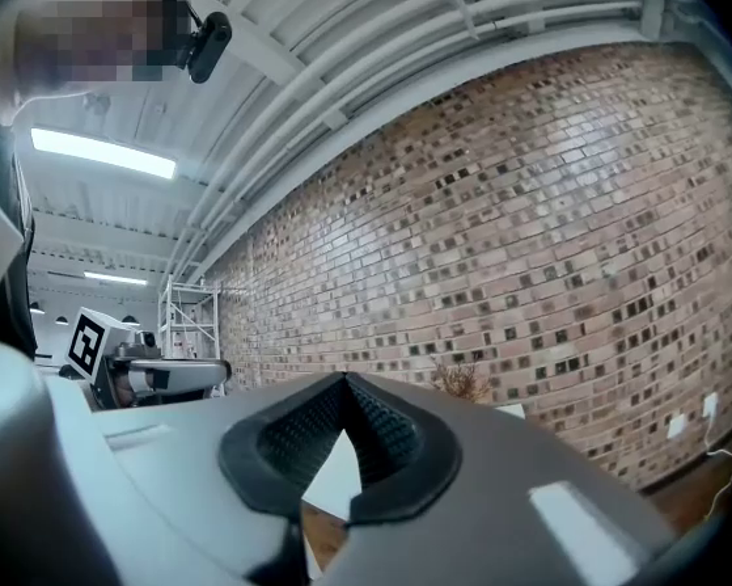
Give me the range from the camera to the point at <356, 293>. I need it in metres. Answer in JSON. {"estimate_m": 1.068}
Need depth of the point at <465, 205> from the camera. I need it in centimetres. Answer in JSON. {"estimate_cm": 79.7}
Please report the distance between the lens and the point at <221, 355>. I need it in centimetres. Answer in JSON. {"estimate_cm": 201.8}
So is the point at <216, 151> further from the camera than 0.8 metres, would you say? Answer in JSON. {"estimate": true}
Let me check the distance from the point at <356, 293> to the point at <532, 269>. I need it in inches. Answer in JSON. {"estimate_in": 32.1}
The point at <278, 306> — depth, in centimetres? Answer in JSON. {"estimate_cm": 142.9}
